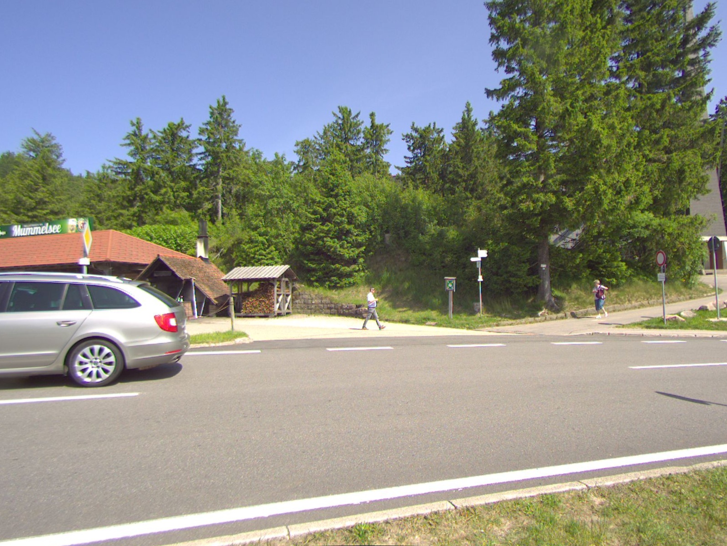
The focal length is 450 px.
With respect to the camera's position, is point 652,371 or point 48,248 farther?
point 48,248

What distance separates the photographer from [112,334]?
6.10 metres

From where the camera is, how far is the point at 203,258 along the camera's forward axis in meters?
30.4

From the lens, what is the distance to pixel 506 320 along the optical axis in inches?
801

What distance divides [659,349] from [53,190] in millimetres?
70810

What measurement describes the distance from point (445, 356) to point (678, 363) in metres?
4.17

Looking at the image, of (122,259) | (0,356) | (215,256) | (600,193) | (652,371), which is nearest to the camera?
(0,356)

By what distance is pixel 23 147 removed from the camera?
5898cm

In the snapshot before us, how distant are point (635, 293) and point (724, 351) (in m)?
15.2

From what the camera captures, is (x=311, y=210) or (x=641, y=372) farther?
(x=311, y=210)

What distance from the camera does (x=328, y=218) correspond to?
1151 inches

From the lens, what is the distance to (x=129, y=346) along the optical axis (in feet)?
20.4

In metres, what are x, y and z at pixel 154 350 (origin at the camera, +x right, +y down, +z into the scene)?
(-2.91, 1.03, 6.27)

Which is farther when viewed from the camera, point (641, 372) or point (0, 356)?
point (641, 372)

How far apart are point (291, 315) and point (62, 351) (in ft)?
61.4

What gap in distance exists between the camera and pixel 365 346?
389 inches

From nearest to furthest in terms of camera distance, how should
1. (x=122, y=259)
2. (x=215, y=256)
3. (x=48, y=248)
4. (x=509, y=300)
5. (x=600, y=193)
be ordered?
(x=600, y=193), (x=509, y=300), (x=122, y=259), (x=48, y=248), (x=215, y=256)

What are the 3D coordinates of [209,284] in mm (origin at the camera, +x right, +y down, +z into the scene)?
(-9508, 662, 27845)

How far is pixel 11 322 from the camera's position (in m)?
5.74

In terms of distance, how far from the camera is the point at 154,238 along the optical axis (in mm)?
39747

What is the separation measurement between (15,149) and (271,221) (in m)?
44.6

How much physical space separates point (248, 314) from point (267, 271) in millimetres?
2718

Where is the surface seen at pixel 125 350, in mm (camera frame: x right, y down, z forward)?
(-3260, 1015, 6188)
